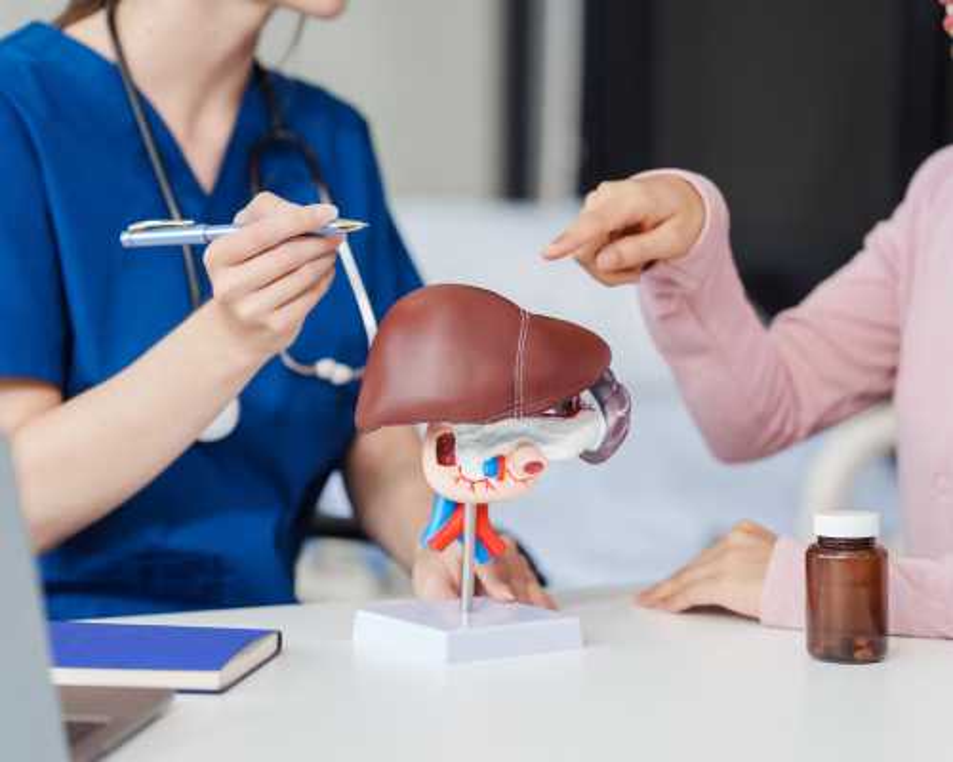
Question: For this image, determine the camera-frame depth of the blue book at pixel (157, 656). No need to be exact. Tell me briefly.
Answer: Roughly 1.3 meters from the viewpoint.

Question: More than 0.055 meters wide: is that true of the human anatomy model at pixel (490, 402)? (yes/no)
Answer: Yes

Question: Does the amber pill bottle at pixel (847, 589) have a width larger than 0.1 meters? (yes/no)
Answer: No

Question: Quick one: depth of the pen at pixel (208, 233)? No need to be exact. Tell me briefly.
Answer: 1.4 meters.

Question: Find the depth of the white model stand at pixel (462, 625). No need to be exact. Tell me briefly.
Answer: Maybe 1.4 meters.

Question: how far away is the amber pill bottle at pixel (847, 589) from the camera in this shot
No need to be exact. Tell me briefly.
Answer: 1.3 meters, roughly.

